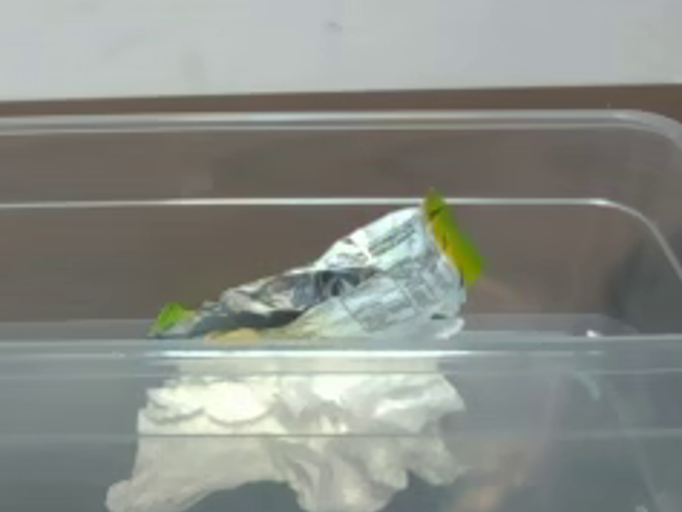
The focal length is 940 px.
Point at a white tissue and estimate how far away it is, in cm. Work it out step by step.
Location: (329, 432)
Opposite edges: (140, 452), (442, 440)
Span in pixels = sqrt((442 - 140)**2 + (452 - 440)**2) = 302 px
Physical span ~ 8.0 cm
Distance from the camera = focal length * physical span / span in pixels = 940 * 8.0 / 302 = 24.9 cm
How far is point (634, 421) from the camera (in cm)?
24.2
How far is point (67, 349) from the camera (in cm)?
22.7
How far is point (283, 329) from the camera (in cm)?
31.9
